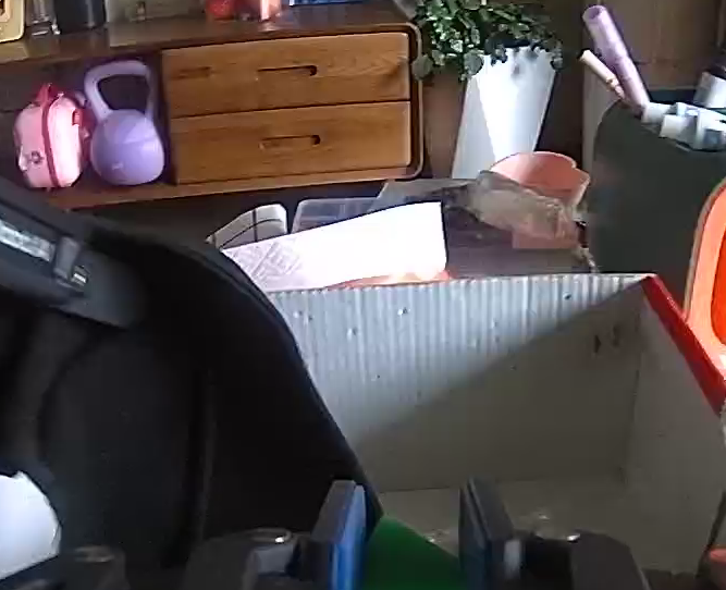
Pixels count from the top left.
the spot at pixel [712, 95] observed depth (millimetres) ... 430
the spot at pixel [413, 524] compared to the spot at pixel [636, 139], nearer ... spot at pixel [413, 524]
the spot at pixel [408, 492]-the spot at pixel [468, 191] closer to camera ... spot at pixel [408, 492]
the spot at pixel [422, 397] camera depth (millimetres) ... 346
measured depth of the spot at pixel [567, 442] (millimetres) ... 356
